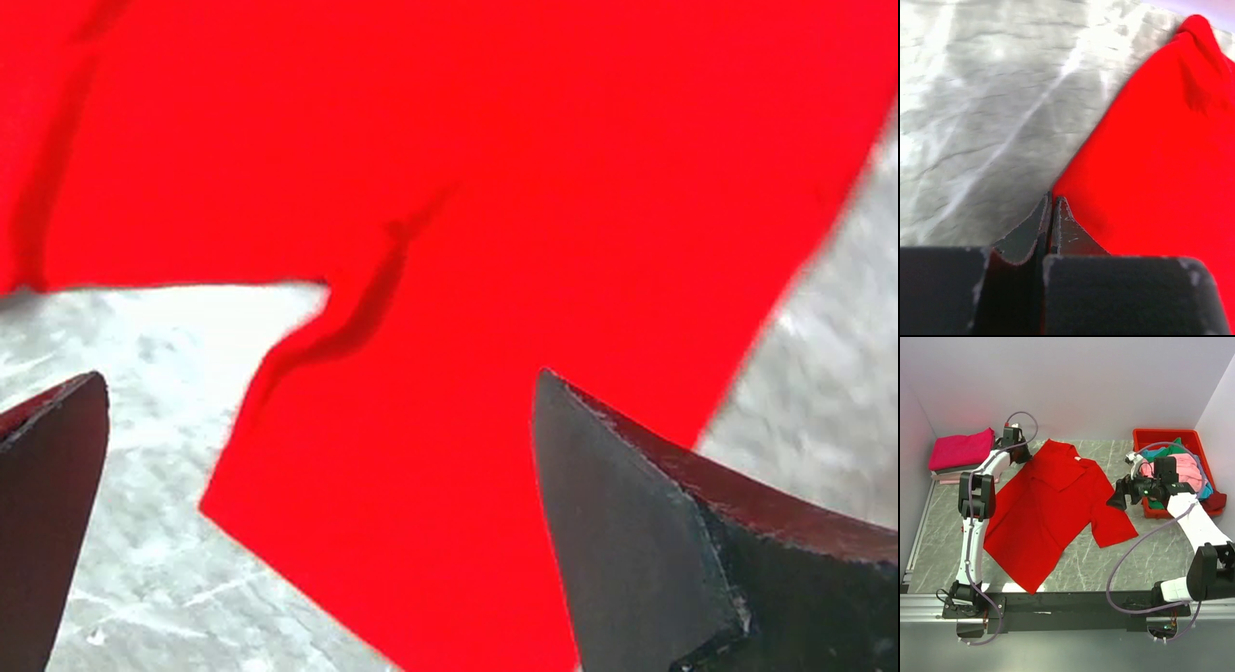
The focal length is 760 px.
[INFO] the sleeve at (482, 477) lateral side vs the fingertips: right
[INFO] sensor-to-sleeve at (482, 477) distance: 29.4 centimetres
